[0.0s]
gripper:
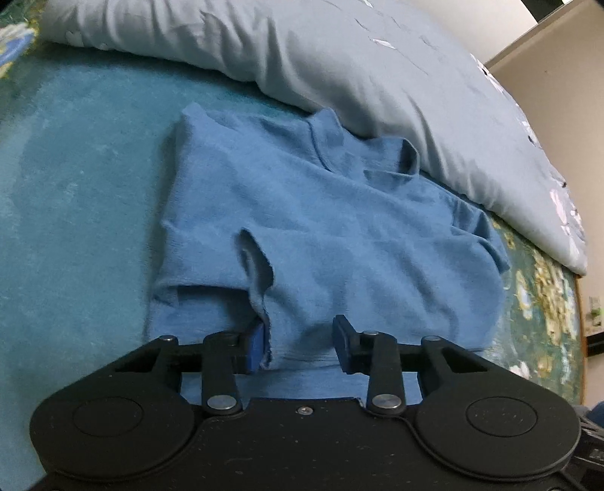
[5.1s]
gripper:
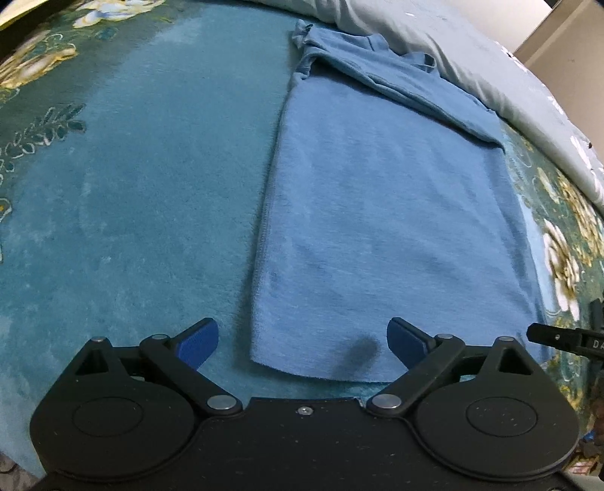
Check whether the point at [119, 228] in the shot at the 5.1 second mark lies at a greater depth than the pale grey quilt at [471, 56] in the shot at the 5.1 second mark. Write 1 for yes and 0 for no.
0
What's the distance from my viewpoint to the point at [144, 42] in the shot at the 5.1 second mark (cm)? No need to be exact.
23 cm
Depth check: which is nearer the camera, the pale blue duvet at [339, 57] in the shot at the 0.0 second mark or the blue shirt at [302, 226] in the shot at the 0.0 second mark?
the blue shirt
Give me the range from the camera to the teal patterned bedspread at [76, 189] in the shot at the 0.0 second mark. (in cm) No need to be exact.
14 cm
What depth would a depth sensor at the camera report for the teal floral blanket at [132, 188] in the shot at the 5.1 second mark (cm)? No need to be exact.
16 cm
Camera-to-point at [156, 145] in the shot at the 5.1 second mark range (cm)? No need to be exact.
18 cm
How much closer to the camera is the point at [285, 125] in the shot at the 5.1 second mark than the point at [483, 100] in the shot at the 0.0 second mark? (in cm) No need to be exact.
26 cm
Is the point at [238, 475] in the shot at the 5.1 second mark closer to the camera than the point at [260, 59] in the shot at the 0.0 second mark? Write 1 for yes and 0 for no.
1
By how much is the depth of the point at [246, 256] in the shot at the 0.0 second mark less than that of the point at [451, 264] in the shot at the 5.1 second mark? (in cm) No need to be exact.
6 cm
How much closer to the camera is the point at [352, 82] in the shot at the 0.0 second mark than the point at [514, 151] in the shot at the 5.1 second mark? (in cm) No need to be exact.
15 cm
